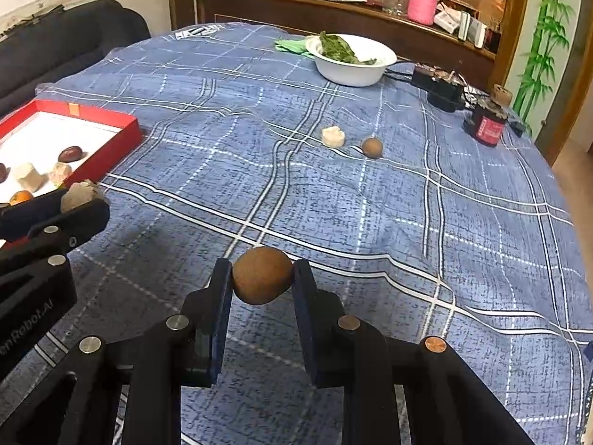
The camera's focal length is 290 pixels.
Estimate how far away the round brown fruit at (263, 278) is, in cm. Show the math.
True size ~ 2.3 cm
Endpoints: (263, 246), (263, 304)
Size in pixels = 304 - 246 = 58 px
Depth = focal length * true size / size in pixels = 290 * 2.3 / 58 = 11.5 cm
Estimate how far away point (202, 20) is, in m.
1.15
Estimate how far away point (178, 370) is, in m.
0.06
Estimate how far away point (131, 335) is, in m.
0.15
